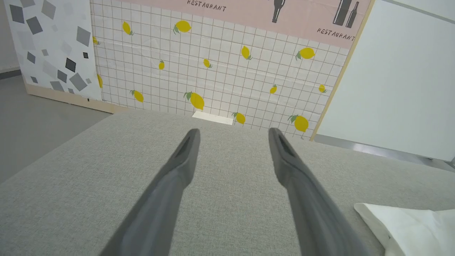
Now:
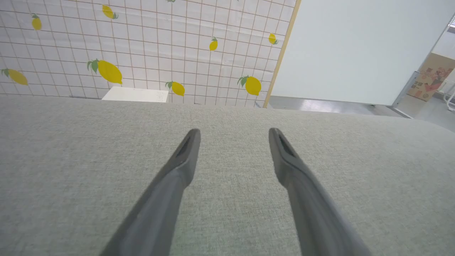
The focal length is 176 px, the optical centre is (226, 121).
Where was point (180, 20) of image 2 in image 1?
[252, 71]
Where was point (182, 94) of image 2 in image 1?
[242, 123]
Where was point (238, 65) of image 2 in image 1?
[290, 106]
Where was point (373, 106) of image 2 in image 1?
[430, 160]
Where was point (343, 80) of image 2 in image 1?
[393, 129]
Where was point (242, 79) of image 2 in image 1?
[293, 117]
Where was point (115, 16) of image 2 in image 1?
[210, 66]
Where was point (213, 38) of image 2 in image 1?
[274, 85]
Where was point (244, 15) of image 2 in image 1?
[300, 70]
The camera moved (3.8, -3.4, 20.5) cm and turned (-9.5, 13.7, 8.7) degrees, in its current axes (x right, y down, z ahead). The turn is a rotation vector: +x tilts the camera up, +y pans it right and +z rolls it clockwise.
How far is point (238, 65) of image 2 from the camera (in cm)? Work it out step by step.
Match in image 1: (290, 106)
Lens distortion: small
Corrected for the turn = (290, 106) rotated by (9.5, -13.7, -8.7) degrees = (242, 71)
Shift in y = 71 - 65 = 6 px, too small to triangulate
Depth ≈ 72.5 cm
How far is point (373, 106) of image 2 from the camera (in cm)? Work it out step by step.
Match in image 1: (430, 160)
Lens distortion: too large to triangulate
Depth ≈ 131.3 cm
